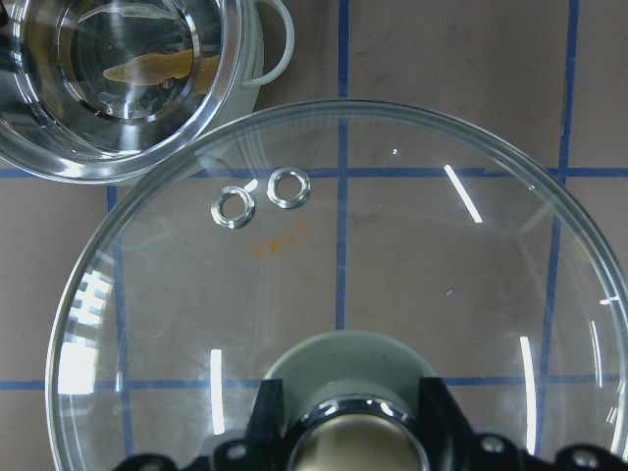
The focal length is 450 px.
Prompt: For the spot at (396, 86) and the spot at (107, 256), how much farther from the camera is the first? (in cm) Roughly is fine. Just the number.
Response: 27

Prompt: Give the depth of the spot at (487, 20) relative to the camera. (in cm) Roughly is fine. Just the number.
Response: 46

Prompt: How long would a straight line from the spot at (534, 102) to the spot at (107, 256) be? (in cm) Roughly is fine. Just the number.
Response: 44

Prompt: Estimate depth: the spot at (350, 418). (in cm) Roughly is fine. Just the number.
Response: 12

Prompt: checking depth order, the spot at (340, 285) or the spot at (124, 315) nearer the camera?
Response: spot at (124, 315)

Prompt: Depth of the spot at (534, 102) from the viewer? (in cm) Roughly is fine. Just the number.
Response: 47

